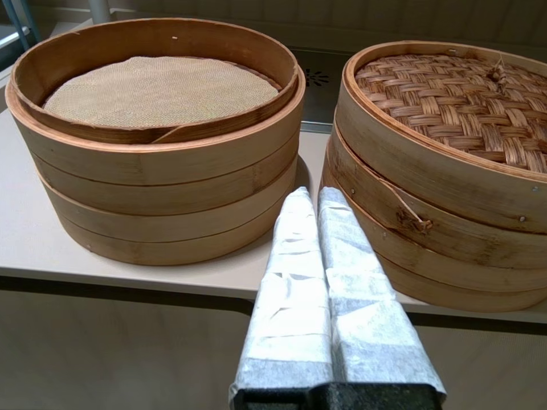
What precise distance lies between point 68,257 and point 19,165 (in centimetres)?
16.8

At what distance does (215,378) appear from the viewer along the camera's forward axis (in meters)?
0.455

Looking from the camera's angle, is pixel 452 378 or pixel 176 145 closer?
pixel 176 145

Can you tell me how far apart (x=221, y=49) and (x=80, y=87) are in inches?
6.26

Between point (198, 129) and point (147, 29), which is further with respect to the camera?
point (147, 29)

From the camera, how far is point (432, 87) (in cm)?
31.4

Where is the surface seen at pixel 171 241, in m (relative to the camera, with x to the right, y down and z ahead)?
(-0.090, 0.032, 0.326)

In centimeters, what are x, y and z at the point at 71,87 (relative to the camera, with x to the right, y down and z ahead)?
(-20.8, -12.1, 38.4)

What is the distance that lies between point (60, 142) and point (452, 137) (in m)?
0.283

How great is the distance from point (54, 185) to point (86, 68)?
15.8 cm

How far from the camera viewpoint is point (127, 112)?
1.164ft

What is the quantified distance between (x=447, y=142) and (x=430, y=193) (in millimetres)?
37

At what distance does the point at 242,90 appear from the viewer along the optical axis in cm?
38.4

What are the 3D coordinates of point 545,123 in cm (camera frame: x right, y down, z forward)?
(20.6, -6.2, 27.5)

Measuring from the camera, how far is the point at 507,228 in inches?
9.75

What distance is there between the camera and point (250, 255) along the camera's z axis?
35.4 cm

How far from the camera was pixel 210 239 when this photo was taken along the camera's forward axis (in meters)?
0.335

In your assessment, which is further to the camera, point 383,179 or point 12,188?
point 12,188

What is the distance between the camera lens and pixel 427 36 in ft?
2.311

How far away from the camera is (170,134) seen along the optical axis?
0.264 m

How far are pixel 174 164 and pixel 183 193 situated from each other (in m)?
0.029
